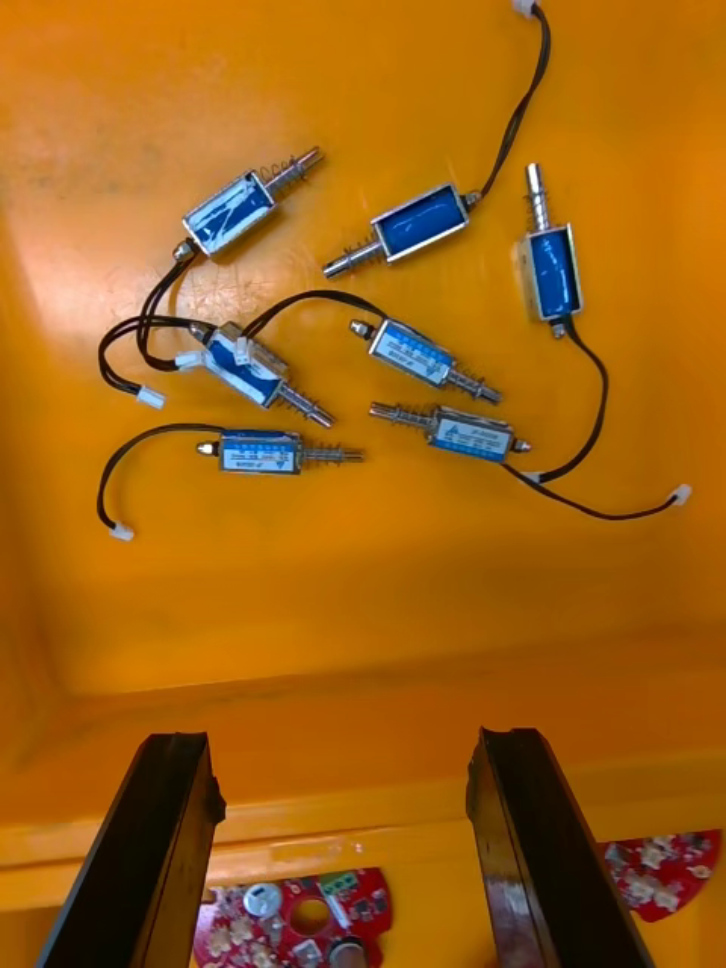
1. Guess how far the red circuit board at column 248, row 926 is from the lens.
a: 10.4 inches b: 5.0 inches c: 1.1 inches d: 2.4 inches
a
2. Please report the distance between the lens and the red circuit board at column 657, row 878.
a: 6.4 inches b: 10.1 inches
b
